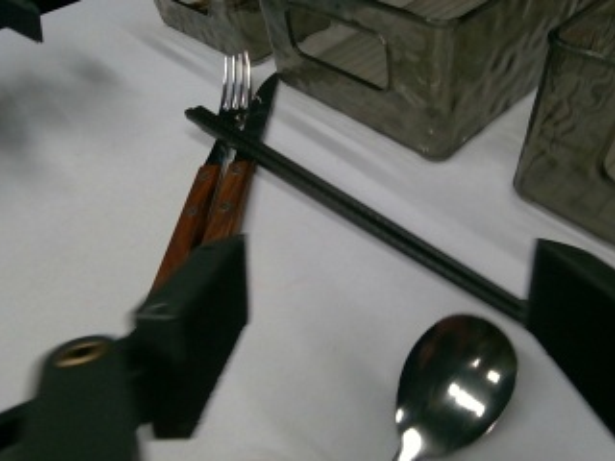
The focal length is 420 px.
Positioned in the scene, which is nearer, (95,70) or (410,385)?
(410,385)

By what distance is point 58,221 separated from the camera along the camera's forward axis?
25.1 cm

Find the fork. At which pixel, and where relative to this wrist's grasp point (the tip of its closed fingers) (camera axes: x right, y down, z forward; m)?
(235, 81), offset (-0.069, -0.111, 0.188)

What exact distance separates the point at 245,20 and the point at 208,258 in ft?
0.881

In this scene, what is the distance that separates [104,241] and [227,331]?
0.577 feet

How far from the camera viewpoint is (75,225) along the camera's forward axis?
246mm

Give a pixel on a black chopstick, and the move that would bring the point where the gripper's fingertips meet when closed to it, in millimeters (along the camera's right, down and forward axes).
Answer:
(352,218), offset (3, -13, 93)

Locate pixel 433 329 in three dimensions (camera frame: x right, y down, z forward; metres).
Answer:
(0.045, 0.035, 0.145)

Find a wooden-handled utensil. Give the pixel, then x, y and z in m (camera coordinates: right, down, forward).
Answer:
[191,218], at (-0.057, -0.006, 0.215)

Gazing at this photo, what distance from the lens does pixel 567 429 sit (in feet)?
0.429

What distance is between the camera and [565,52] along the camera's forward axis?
138 millimetres

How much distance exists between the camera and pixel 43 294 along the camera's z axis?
0.217 m

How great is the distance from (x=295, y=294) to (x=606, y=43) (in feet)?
0.596

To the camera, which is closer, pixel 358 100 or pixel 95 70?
pixel 358 100

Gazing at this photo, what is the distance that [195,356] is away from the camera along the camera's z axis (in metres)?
0.069

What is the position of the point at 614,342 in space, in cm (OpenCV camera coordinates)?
(5.3, 1.9, 6.7)

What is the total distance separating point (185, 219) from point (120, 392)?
16.7 centimetres

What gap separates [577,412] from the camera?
13.3 cm

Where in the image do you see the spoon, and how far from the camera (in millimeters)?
(456, 379), 136 millimeters

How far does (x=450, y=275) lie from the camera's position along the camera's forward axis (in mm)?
172

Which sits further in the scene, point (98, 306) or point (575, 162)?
point (98, 306)
